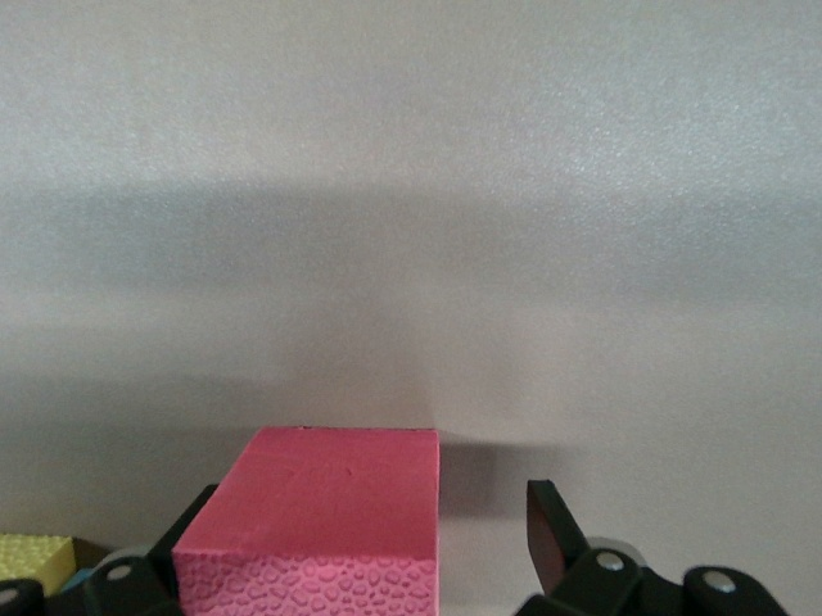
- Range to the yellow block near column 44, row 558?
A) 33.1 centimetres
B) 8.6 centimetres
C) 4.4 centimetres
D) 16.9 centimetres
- D
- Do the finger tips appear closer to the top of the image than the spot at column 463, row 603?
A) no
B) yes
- B
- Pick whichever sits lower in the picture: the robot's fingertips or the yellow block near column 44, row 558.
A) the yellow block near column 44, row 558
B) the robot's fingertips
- A
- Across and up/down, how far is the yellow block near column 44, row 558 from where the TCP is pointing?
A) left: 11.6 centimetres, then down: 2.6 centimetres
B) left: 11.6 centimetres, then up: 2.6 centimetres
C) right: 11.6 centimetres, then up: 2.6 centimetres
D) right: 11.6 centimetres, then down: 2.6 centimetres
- A
